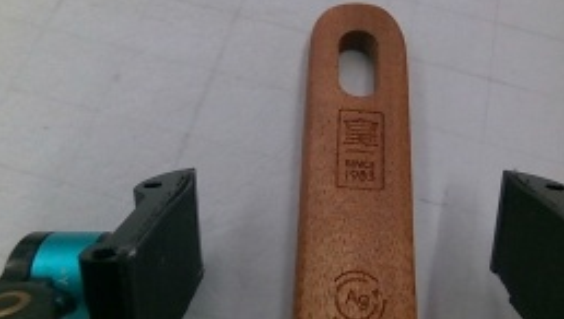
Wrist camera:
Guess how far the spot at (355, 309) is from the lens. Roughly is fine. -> About 0.09 m from the camera.
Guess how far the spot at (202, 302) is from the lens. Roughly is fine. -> About 0.10 m from the camera.
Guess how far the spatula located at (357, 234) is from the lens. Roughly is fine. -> About 0.10 m from the camera.
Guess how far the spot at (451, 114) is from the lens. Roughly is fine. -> About 0.12 m from the camera.
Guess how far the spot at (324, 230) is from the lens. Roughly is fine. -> About 0.10 m from the camera.
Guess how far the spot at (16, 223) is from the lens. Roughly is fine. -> About 0.11 m from the camera.
